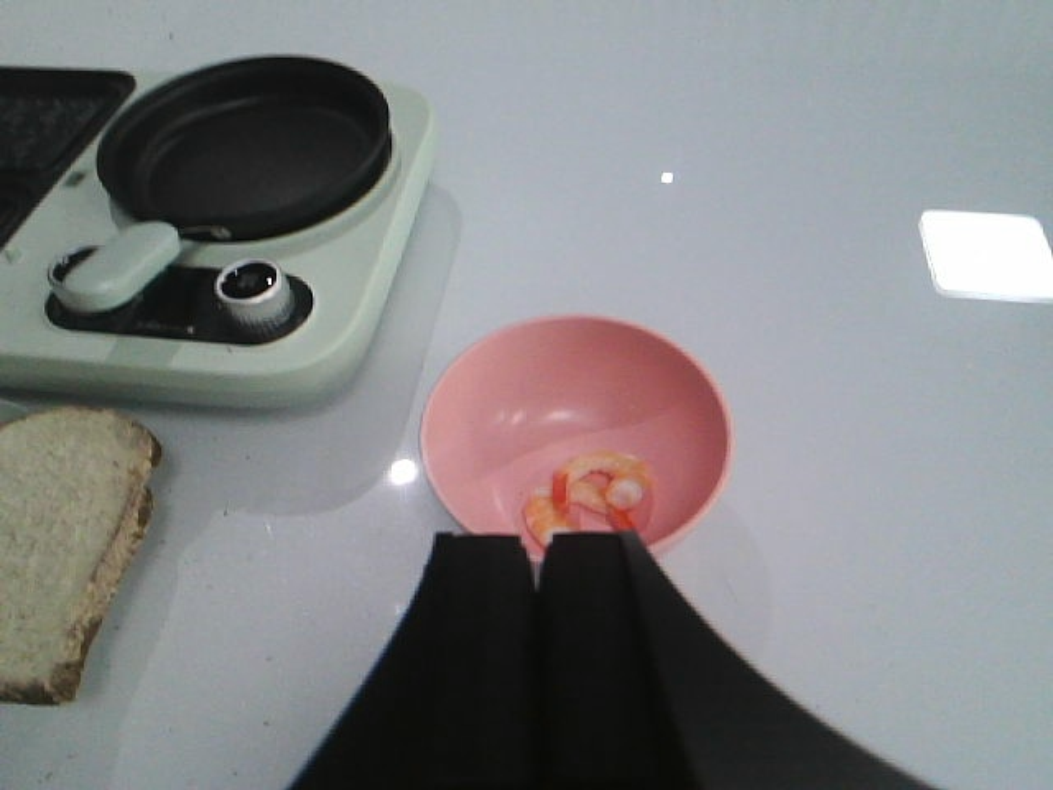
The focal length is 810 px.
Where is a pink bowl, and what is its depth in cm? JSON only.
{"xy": [547, 390], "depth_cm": 39.9}
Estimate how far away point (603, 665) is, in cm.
8.9
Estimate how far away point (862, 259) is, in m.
0.49
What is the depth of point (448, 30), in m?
0.69
